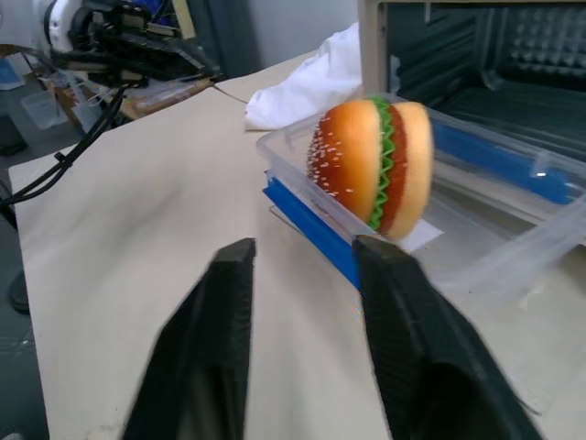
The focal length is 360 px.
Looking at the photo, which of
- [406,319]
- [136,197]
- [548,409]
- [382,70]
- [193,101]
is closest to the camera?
[406,319]

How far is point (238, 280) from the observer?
74 mm

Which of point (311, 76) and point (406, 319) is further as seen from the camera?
point (311, 76)

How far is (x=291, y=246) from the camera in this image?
328 mm

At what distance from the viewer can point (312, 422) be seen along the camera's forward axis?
20.9 cm

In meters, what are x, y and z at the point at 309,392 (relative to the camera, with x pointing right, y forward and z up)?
(0.013, 0.222, -0.108)

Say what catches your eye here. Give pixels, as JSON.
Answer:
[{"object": "clear plastic food container", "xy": [435, 198]}]

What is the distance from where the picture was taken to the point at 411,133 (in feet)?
0.734

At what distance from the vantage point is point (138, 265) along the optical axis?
0.351 meters

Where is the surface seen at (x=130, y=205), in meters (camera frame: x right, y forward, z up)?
(-0.191, 0.441, 0.015)

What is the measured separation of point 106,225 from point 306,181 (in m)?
0.278

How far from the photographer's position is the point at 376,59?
335 millimetres

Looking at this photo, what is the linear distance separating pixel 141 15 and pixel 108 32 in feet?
0.091

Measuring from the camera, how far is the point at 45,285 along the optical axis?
1.155ft

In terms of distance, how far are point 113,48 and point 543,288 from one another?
35.1 centimetres

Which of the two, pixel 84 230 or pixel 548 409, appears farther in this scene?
pixel 84 230

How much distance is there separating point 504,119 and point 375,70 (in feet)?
0.472

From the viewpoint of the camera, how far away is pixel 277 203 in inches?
11.40
